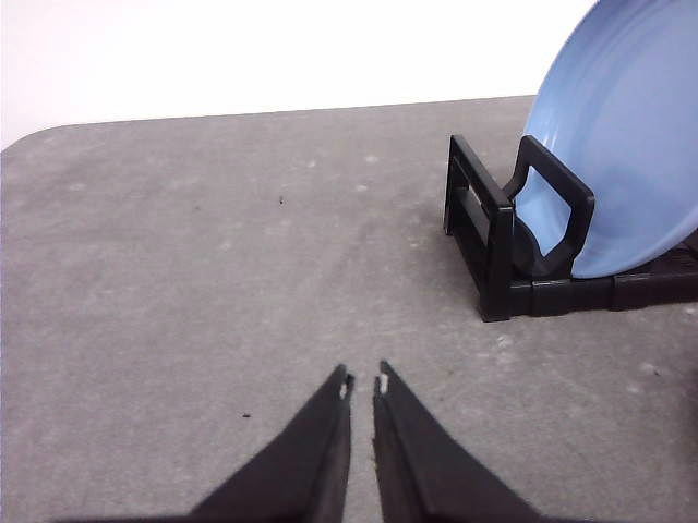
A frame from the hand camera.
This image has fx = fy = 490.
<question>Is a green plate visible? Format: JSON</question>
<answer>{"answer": false}</answer>
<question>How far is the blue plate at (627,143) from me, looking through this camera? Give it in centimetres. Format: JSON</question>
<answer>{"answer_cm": 32.5}</answer>
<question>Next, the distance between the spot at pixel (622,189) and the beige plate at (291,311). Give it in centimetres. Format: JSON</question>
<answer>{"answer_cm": null}</answer>
